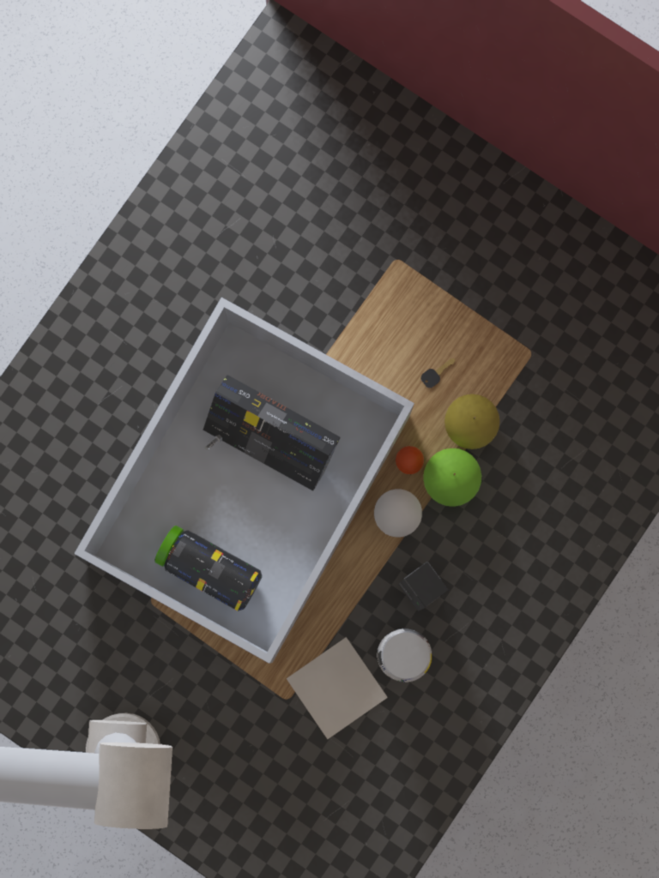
The ball at [397, 513] is how far from the camera? Measure in meters. Round it. Tell me briefly. -> Looks like 2.4 meters.
The spot at [136, 460] — depth? Measure in meters. Round it. Tell me briefly. -> Estimated at 2.4 meters.
how far is it the spot at [136, 460] to the jar at [404, 655]
Measure in meters. Round it. Tell me briefly. -> Straight line: 0.4 meters.
How far is the tile at [336, 688] from where the picture was taken? Measure in meters. Round it. Tell me briefly. -> 2.5 meters from the camera.
